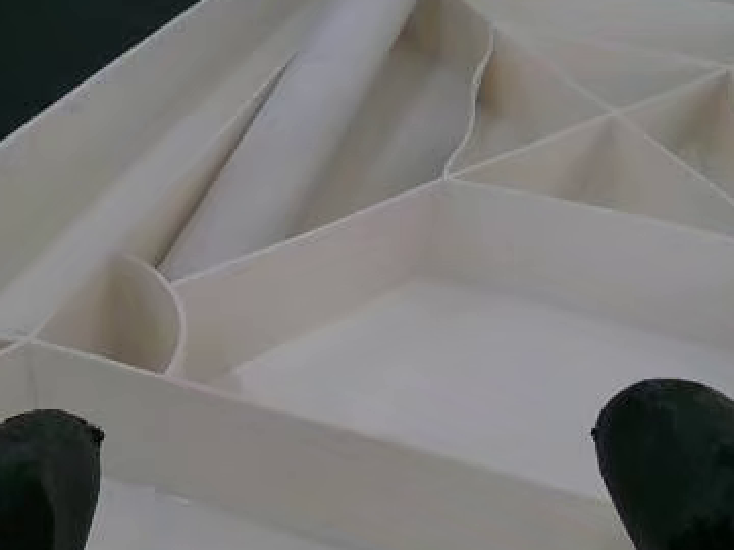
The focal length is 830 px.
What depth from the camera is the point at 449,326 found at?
0.226m

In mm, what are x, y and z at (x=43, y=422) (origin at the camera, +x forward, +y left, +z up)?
(87, 35, -16)

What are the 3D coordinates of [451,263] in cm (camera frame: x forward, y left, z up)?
(24.2, -2.4, 0.3)

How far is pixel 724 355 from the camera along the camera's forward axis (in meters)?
0.234

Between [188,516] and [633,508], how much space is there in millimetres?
103

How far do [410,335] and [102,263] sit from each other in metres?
0.081

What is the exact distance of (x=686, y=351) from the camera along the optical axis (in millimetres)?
233

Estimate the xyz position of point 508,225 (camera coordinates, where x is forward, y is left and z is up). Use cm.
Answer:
(23.6, -3.9, 1.3)

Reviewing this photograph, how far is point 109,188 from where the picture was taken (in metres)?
0.262

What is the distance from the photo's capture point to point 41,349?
0.520 feet

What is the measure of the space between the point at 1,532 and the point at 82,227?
0.187 meters

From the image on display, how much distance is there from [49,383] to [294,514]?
2.23 inches

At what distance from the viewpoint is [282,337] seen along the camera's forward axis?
20.9 centimetres

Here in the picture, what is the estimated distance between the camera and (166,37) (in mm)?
298

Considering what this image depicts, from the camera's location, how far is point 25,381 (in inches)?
6.27

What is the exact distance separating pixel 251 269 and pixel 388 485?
2.47 inches

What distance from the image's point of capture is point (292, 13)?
1.307 ft

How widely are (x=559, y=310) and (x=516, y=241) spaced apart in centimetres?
2.3
